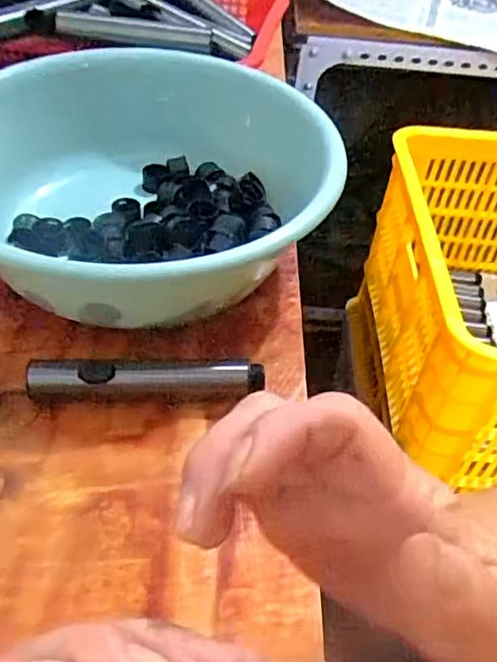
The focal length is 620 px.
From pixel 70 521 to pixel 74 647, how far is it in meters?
0.19

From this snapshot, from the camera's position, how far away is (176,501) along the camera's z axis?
13.90 inches

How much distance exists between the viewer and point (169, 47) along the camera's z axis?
0.56m

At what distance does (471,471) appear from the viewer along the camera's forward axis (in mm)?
688

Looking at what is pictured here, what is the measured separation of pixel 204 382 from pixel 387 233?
525 millimetres

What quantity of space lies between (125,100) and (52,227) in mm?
154

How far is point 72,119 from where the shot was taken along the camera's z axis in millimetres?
548

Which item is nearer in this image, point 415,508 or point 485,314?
point 415,508

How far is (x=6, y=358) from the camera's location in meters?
0.41

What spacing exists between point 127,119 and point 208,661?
49.5 centimetres

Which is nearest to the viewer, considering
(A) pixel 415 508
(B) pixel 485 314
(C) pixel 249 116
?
(A) pixel 415 508

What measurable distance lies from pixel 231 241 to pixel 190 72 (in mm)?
181

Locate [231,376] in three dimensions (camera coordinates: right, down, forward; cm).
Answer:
(-1.1, 3.0, 40.1)

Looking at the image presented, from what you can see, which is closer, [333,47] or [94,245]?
[94,245]

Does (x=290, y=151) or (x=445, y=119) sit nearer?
(x=290, y=151)

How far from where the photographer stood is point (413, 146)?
0.83 metres

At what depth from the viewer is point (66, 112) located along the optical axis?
54.4 centimetres

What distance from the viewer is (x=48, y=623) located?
30.0 cm

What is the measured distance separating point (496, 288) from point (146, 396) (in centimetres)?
71.0

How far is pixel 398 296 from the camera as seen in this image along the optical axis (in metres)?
0.77

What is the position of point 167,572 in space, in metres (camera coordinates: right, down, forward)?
(-0.043, 0.130, 0.328)

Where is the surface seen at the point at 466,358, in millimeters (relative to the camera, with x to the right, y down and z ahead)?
(195, 25, 567)

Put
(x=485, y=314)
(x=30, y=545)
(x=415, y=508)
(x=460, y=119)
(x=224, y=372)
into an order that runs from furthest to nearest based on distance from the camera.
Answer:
(x=460, y=119), (x=485, y=314), (x=224, y=372), (x=30, y=545), (x=415, y=508)
